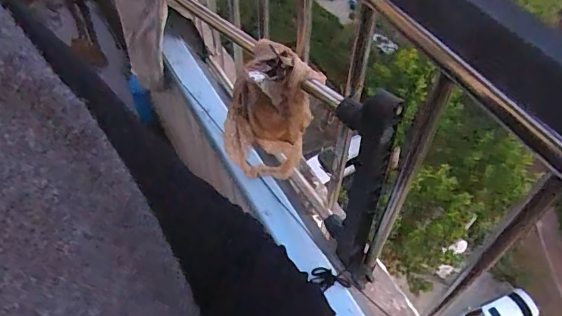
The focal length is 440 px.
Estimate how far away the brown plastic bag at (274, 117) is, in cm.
76.3
